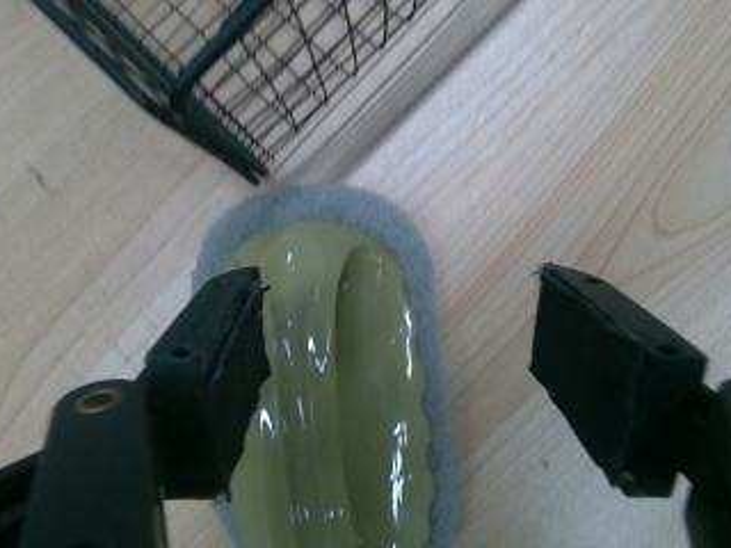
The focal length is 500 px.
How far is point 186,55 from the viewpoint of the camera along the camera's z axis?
17.8 centimetres

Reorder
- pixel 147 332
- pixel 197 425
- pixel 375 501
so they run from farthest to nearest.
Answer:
pixel 147 332 > pixel 375 501 > pixel 197 425

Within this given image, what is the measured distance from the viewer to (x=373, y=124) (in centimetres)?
17.5

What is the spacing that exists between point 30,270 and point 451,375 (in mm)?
160

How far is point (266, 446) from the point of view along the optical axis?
13.9cm

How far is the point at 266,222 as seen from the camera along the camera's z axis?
0.17 meters

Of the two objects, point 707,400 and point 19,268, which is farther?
point 19,268

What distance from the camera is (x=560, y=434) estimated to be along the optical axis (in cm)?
16.9

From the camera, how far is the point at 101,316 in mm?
180

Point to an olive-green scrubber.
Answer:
(346, 387)

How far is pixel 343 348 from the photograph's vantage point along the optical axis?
0.15 m

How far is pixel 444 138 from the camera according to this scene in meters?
0.17

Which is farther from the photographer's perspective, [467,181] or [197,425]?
[467,181]

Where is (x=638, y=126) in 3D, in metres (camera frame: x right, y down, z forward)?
(0.092, -0.050, 0.169)

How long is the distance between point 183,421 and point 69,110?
162mm

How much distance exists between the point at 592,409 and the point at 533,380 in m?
0.09

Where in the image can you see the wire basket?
(243,69)

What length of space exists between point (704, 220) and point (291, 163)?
0.14 meters

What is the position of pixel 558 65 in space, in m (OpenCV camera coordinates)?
(0.066, -0.072, 0.171)
